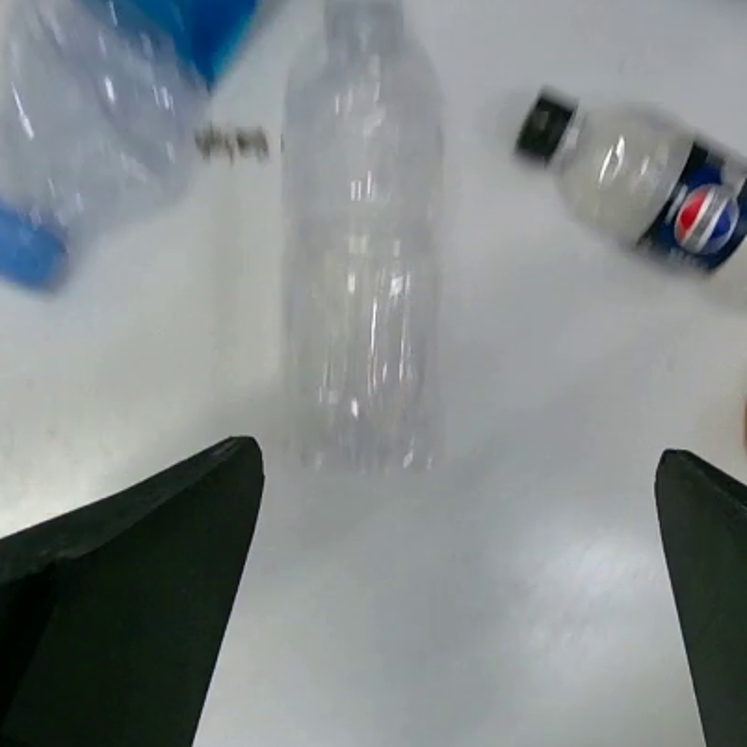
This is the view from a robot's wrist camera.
**If you swept your eyes up from the bottom edge of the picture, which of the crushed blue-labelled bottle @ x=104, y=65 or the dark-labelled bottle @ x=690, y=209 would you come to first?**
The dark-labelled bottle

**To hold on to the crushed blue-labelled bottle @ x=104, y=65 with a single half-width crop, which side should I cut away, left or right?**
Right

**Scanning this image left to right, as in English, would you reach the dark-labelled bottle @ x=690, y=209 before or after the centre?**
After

**If a person described the dark-labelled bottle @ x=690, y=209 as being to the left of the crushed blue-labelled bottle @ x=104, y=65 here, did they make an error?**
Yes

